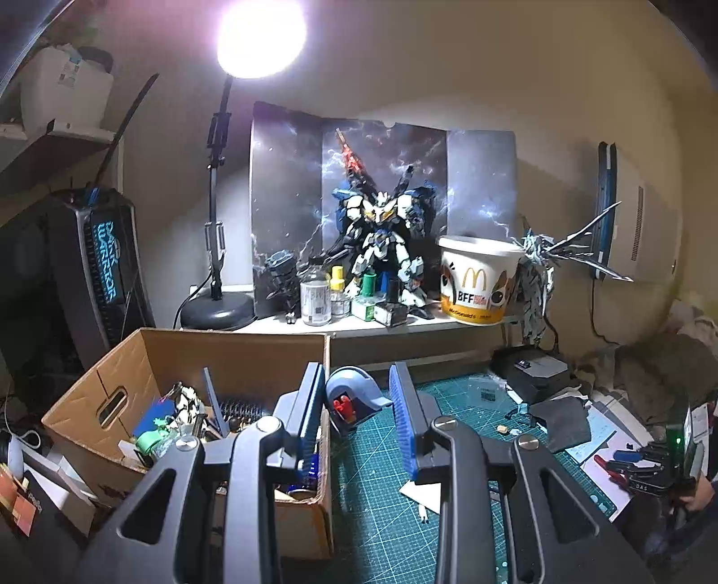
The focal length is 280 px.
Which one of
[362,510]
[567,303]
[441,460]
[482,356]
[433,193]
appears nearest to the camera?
[441,460]

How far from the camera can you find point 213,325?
0.413m

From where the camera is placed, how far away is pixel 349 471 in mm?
338

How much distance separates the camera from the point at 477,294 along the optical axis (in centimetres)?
45.4

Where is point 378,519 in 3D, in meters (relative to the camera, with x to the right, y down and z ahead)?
(0.025, 0.266, 0.262)

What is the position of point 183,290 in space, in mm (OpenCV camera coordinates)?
(-389, -24, 531)

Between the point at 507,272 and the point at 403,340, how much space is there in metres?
0.259

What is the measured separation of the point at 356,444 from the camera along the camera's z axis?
0.391 meters

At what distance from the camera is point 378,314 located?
0.469 meters

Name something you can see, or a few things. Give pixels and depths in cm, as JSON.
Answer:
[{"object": "open cardboard box", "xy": [135, 373], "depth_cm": 34.6}, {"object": "robot model", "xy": [382, 243], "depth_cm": 46.2}]

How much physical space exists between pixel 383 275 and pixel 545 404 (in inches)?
15.96

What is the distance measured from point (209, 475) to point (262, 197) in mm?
444

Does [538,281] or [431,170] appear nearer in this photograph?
[538,281]

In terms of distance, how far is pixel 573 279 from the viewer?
768 millimetres

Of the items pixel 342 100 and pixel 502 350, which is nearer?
pixel 342 100

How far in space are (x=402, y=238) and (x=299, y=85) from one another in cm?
40.2

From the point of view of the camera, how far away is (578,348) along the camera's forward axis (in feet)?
2.980

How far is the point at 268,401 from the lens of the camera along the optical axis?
0.427 meters
